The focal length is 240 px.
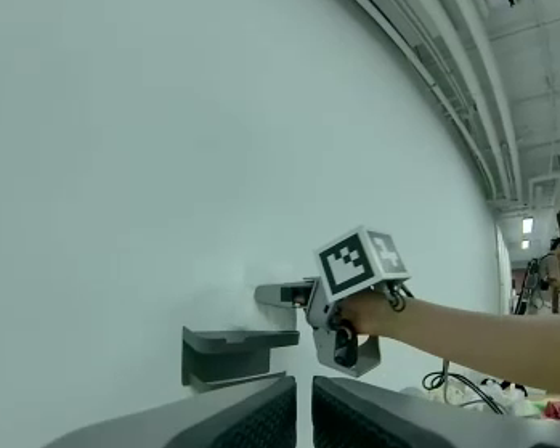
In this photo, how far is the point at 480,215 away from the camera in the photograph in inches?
85.97

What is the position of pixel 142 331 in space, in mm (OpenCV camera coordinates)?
(-208, 154, 314)

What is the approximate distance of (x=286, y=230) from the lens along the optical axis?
51.7cm

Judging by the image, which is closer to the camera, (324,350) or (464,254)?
(324,350)

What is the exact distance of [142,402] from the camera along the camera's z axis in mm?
284

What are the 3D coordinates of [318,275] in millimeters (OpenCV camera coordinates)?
(90, 120, 551)

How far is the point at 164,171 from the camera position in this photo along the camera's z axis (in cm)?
38.3

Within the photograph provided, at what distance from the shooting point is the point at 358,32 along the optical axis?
987 millimetres

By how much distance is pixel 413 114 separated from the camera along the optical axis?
3.919 ft

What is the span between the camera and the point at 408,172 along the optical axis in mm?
991

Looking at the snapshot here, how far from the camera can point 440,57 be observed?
1.208 m

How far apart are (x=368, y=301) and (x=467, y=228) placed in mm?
1999

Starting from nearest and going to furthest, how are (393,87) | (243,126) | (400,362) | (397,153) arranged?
(243,126) → (400,362) → (397,153) → (393,87)

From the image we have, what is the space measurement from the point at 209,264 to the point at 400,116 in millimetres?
1126

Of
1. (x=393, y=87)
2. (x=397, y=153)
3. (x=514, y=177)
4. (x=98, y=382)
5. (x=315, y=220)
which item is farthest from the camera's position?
(x=514, y=177)

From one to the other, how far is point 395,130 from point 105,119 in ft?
3.412

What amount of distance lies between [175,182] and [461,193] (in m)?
2.062

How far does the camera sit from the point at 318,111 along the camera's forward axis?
2.167 ft

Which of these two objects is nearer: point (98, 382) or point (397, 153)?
point (98, 382)

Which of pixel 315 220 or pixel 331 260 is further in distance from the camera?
pixel 315 220

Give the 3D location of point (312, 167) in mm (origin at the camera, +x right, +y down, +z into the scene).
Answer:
(79, -142, 603)

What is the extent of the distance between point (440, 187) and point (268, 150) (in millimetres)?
1243

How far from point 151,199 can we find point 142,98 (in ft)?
0.596
